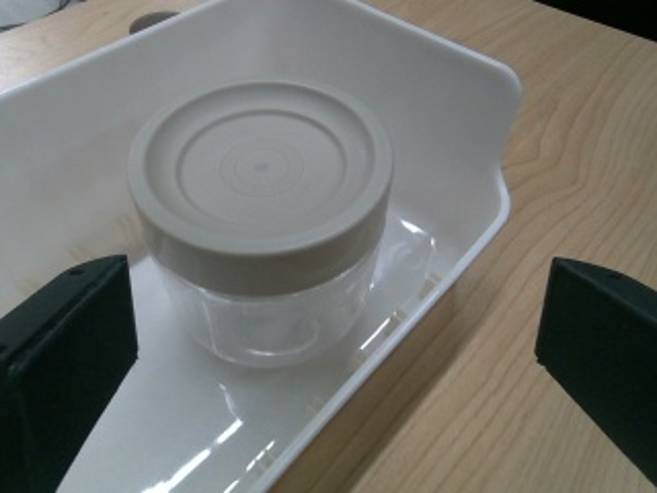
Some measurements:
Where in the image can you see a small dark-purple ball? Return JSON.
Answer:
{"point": null}
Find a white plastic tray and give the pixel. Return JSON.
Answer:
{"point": [438, 93]}
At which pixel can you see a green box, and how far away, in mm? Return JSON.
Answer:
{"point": null, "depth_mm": null}
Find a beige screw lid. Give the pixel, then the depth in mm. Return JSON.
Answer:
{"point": [263, 216], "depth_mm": 122}
